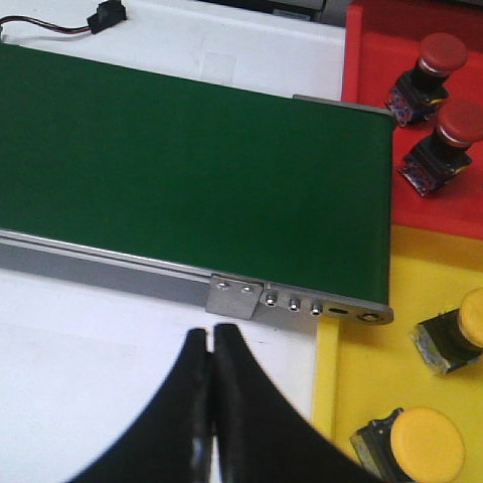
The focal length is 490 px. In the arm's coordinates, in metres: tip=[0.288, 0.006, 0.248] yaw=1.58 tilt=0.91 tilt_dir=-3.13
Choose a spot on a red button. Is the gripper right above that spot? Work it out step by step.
Red button: pixel (445, 54)
Going straight down, the gripper lands at: (219, 471)
Gap right in the image: about 0.186 m
Gap up in the image: about 0.280 m
Image right, in the arm's axes = (cos(yaw), sin(yaw)) = (cos(1.58), sin(1.58)) = (-0.009, 1.000)
Image up, in the arm's axes = (-sin(yaw), cos(yaw)) = (-1.000, -0.009)
Move = gap right * image right + gap up * image up = 0.186 * (-0.009, 1.000) + 0.280 * (-1.000, -0.009) = (-0.282, 0.183) m
Target = tip + move = (0.288, 0.006) + (-0.282, 0.183) = (0.006, 0.189) m
Length of the move = sqrt((-0.282)^2 + 0.183^2) = 0.336 m
Lined up (within 0.02 m)? 0.336 >= 0.02, so no
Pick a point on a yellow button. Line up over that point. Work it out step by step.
Yellow button: pixel (427, 445)
Going straight down, the gripper lands at: (219, 471)
Gap right in the image: about 0.107 m
Gap up in the image: about 0.002 m
Image right, in the arm's axes = (cos(yaw), sin(yaw)) = (cos(1.58), sin(1.58)) = (-0.009, 1.000)
Image up, in the arm's axes = (-sin(yaw), cos(yaw)) = (-1.000, -0.009)
Move = gap right * image right + gap up * image up = 0.107 * (-0.009, 1.000) + 0.002 * (-1.000, -0.009) = (-0.003, 0.107) m
Target = tip + move = (0.288, 0.006) + (-0.003, 0.107) = (0.285, 0.113) m
Length of the move = sqrt((-0.003)^2 + 0.107^2) = 0.107 m
Already lined up (within 0.02 m)? 0.107 >= 0.02, so no
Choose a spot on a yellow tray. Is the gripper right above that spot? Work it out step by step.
Yellow tray: pixel (373, 372)
Going straight down, the gripper lands at: (219, 471)
Gap right in the image: about 0.111 m
Gap up in the image: about 0.058 m
Image right, in the arm's axes = (cos(yaw), sin(yaw)) = (cos(1.58), sin(1.58)) = (-0.009, 1.000)
Image up, in the arm's axes = (-sin(yaw), cos(yaw)) = (-1.000, -0.009)
Move = gap right * image right + gap up * image up = 0.111 * (-0.009, 1.000) + 0.058 * (-1.000, -0.009) = (-0.059, 0.110) m
Target = tip + move = (0.288, 0.006) + (-0.059, 0.110) = (0.229, 0.116) m
Length of the move = sqrt((-0.059)^2 + 0.110^2) = 0.125 m
Lined up (within 0.02 m)? 0.125 >= 0.02, so no
